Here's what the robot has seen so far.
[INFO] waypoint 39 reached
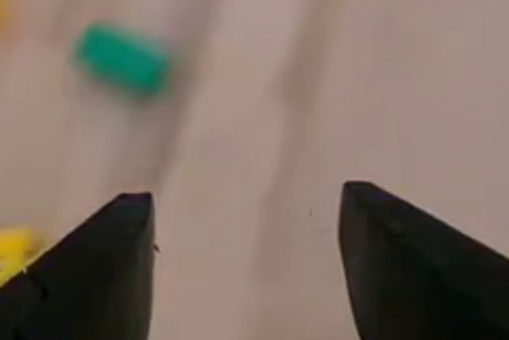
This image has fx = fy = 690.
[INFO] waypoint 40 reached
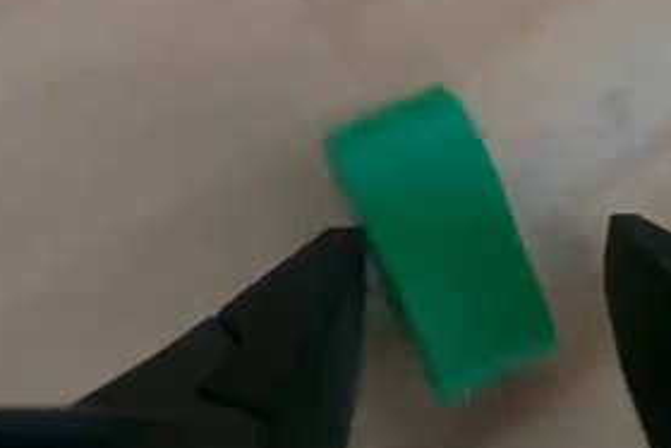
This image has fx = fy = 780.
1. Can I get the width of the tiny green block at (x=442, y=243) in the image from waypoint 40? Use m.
0.018
